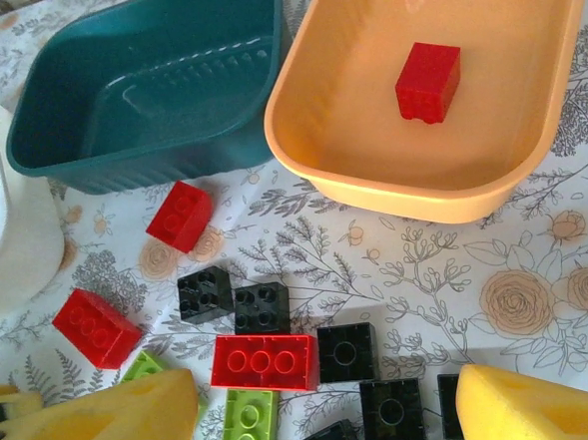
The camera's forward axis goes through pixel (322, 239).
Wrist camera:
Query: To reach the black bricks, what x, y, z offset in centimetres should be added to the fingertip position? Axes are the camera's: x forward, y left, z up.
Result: 15.8, 4.0, -0.8
